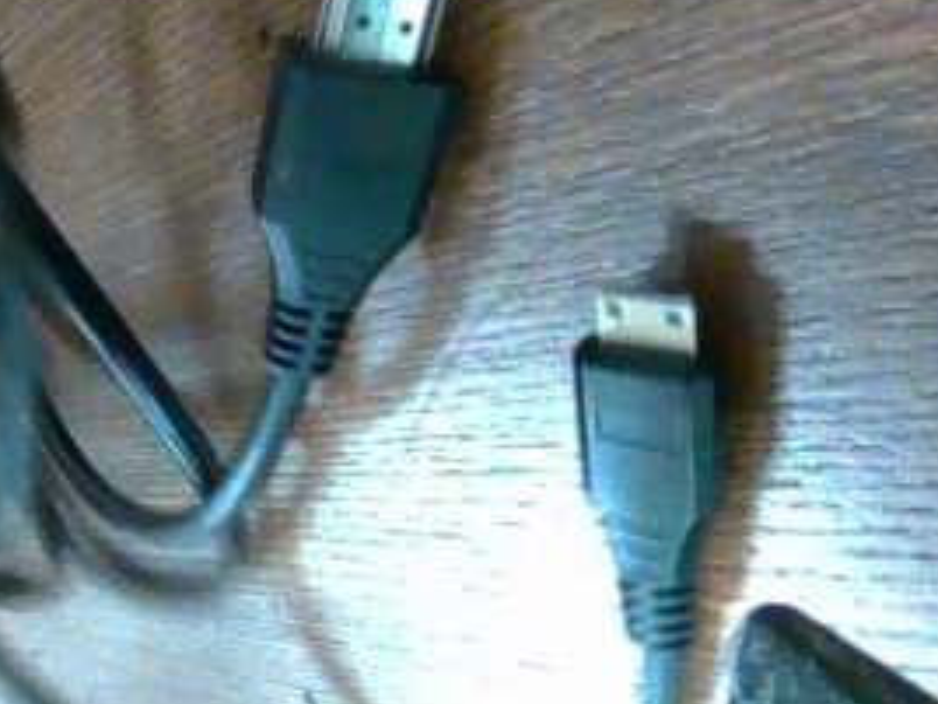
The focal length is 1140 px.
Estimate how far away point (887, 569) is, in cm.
11.8
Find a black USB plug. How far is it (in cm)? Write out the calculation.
Pixel: (365, 103)
Edge pixels: (262, 159), (430, 193)
Size in the image = √((430 − 262)² + (193 − 159)²) = 171 px
True size ≈ 2.1 cm
Depth = focal length × true size / size in the image = 1140 × 2.1 / 171 = 14.0 cm
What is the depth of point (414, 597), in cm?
17.9
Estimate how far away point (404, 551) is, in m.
0.18
